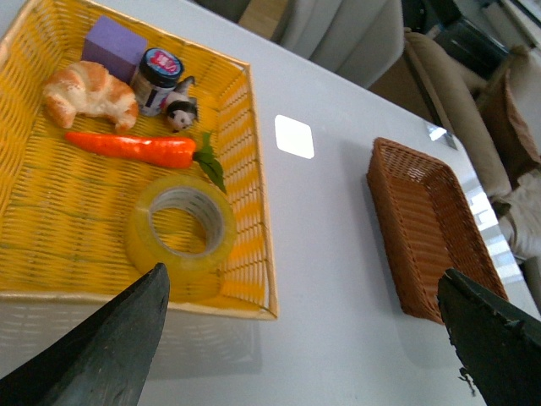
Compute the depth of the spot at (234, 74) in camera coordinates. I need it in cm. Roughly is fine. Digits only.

52

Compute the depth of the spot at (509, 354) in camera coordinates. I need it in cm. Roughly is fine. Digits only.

7

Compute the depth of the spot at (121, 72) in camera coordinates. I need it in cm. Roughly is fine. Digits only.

40

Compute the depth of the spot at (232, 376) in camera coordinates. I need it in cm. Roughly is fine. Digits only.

35

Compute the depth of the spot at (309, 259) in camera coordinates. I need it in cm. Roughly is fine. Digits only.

49

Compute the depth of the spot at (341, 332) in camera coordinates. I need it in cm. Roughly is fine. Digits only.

45

